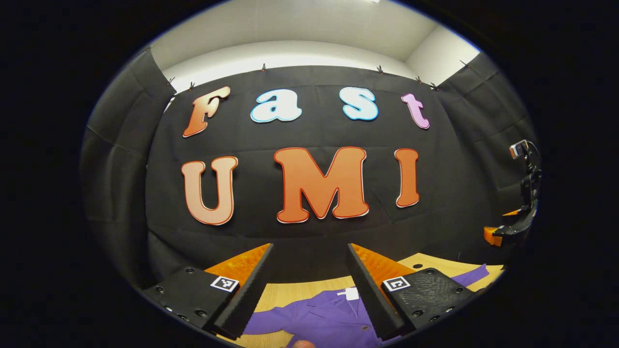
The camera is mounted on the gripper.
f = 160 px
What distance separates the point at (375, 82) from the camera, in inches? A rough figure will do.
Roughly 28 in.

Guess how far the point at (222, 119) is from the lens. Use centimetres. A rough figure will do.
Maybe 65 cm.

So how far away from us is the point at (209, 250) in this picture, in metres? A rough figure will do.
Approximately 0.57 m.

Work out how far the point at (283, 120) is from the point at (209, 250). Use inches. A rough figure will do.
About 32 in, straight-line.

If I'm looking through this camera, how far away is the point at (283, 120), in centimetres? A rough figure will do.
Estimated at 64 cm.

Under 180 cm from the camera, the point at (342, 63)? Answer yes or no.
yes

